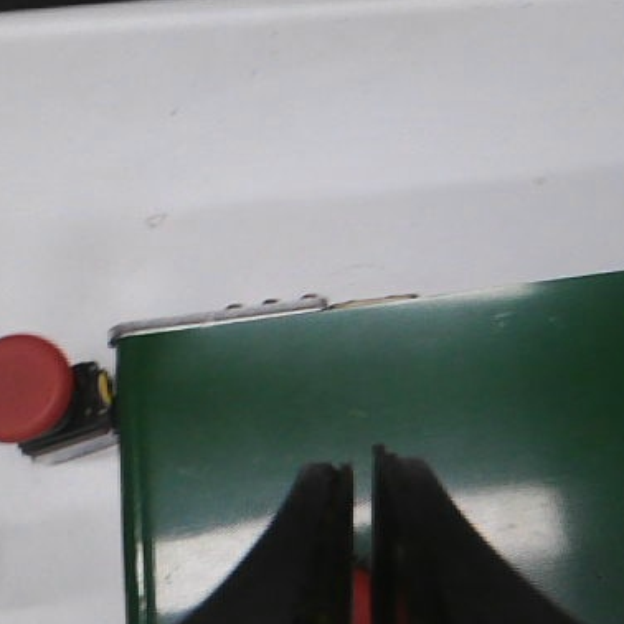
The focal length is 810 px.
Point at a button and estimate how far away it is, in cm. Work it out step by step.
Pixel: (18, 382)
Edges: (17, 335), (17, 441)
Span in pixels = 441 − 335 = 106 px
True span ≈ 3.7 cm
Distance from the camera = focal length × true span / span in pixels = 810 × 3.7 / 106 = 28.3 cm
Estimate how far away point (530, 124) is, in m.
0.39
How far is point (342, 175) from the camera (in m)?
0.38
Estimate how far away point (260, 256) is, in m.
0.37
